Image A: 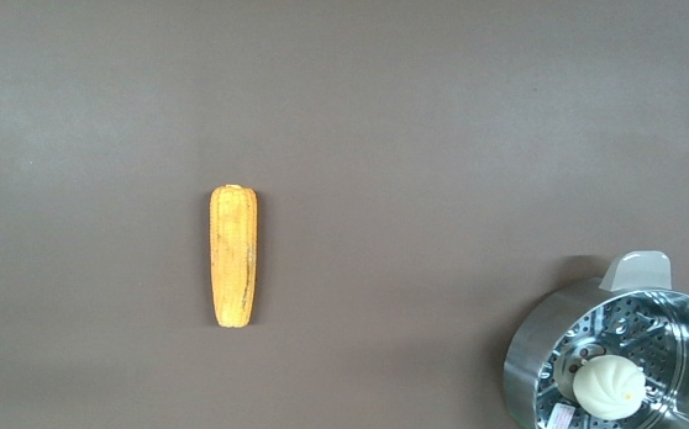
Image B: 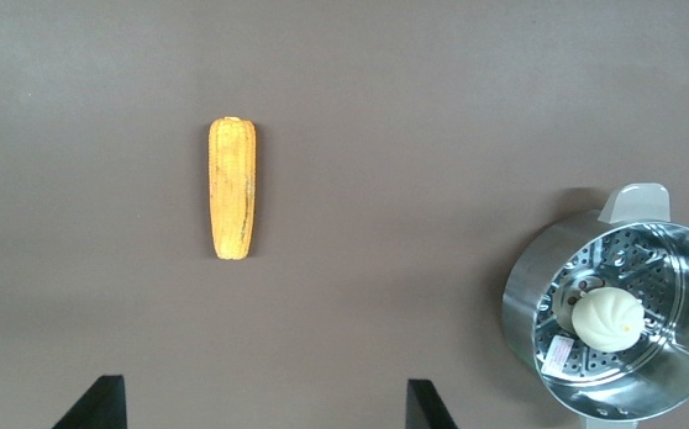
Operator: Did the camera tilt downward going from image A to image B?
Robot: Yes
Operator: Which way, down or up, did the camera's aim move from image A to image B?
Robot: Down
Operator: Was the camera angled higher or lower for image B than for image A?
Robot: Lower
